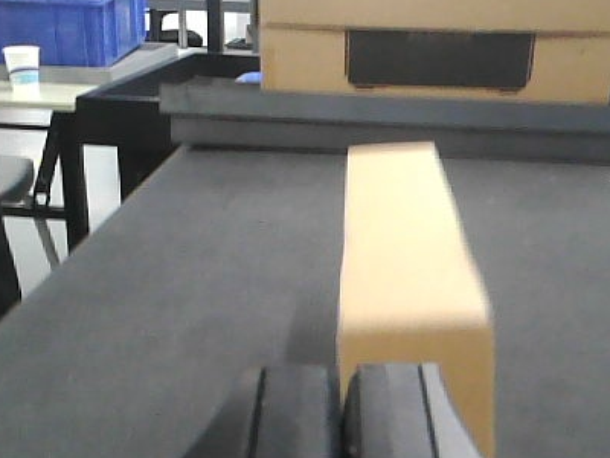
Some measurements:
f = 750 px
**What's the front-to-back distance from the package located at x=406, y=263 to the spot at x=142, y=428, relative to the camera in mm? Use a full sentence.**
Relative to the package located at x=406, y=263, the spot at x=142, y=428 is further back by 150 mm.

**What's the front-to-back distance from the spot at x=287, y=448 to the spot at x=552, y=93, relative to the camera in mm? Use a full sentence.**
Relative to the spot at x=287, y=448, the spot at x=552, y=93 is further back by 897 mm.

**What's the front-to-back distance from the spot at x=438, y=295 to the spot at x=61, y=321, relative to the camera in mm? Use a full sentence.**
Relative to the spot at x=438, y=295, the spot at x=61, y=321 is further back by 307 mm.

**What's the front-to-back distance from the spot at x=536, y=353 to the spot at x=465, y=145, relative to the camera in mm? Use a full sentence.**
Relative to the spot at x=536, y=353, the spot at x=465, y=145 is further back by 454 mm.

